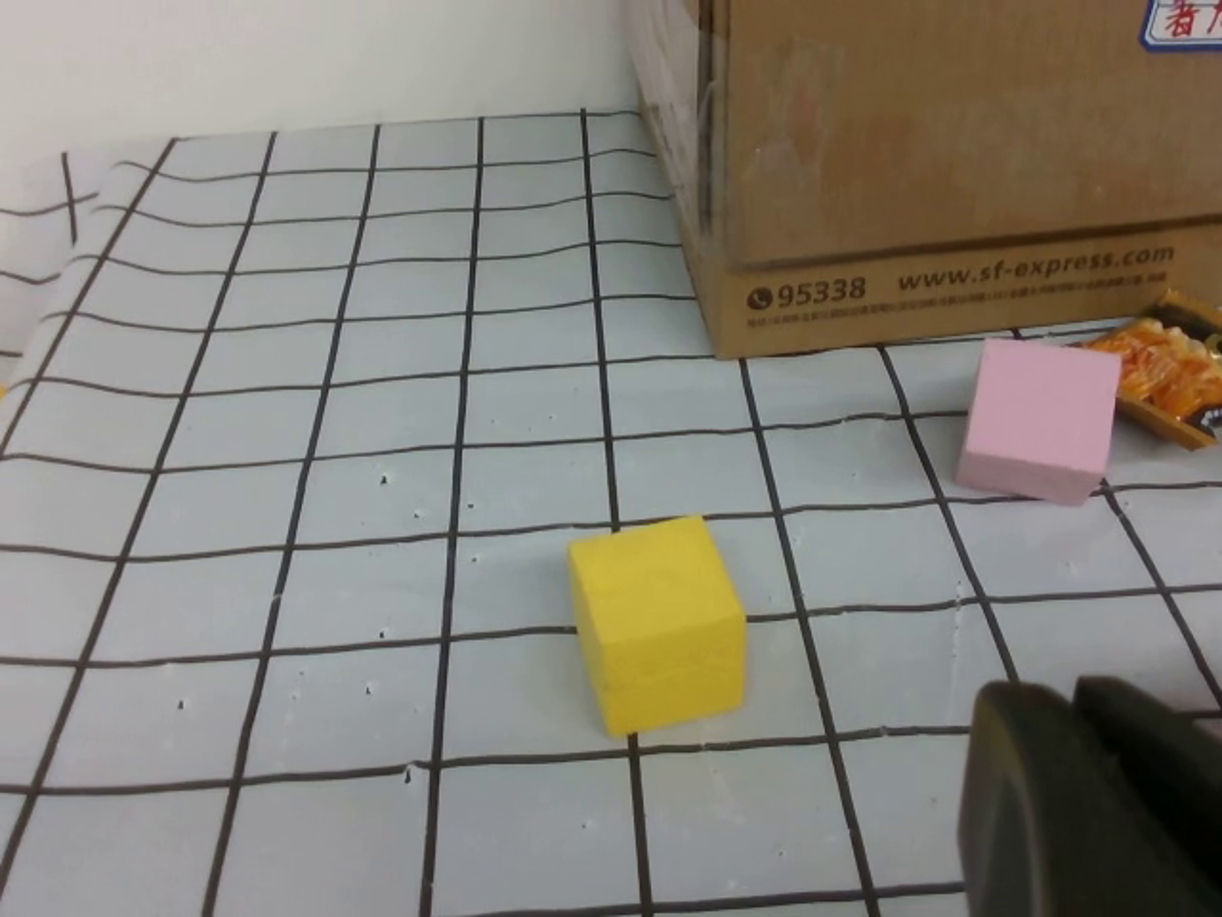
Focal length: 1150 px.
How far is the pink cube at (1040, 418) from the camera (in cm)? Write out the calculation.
Physical span ≈ 4.5 cm
Endpoints: (1027, 496), (1053, 347)
Span in the image = sqrt((1053 - 1027)^2 + (496 - 347)^2) = 151 px
Distance = focal length * physical span / span in the image = 1150 * 4.5 / 151 = 34.3 cm
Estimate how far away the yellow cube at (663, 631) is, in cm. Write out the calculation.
Physical span ≈ 4.8 cm
Endpoints: (640, 529), (683, 719)
Span in the image = sqrt((683 - 640)^2 + (719 - 529)^2) = 195 px
Distance = focal length * physical span / span in the image = 1150 * 4.8 / 195 = 28.3 cm
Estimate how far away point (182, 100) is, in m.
0.534
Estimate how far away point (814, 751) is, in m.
0.278
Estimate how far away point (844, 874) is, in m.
0.254
